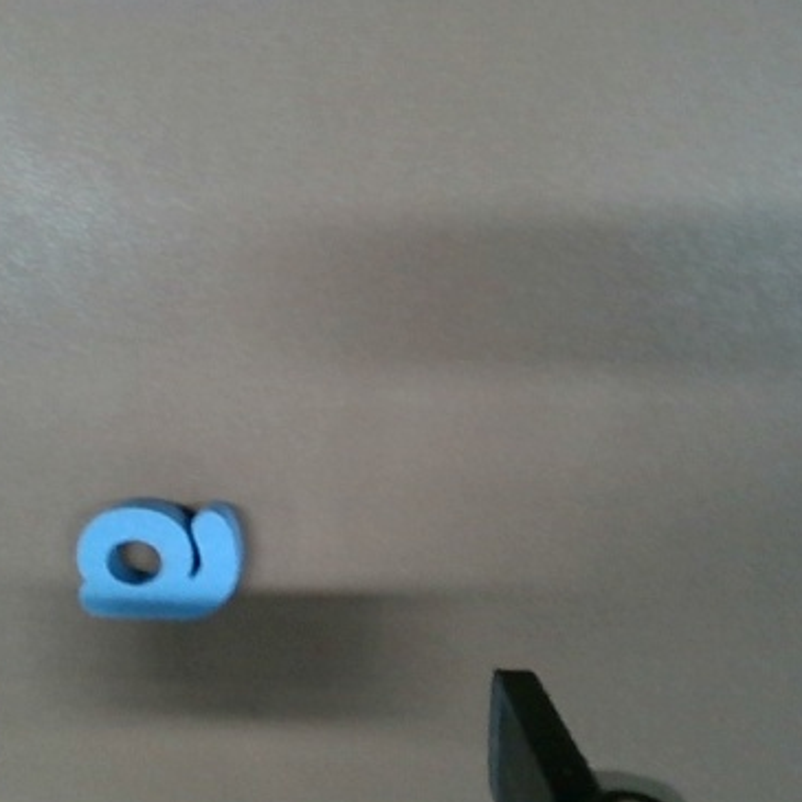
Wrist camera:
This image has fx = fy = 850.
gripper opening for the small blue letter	1.4 inches
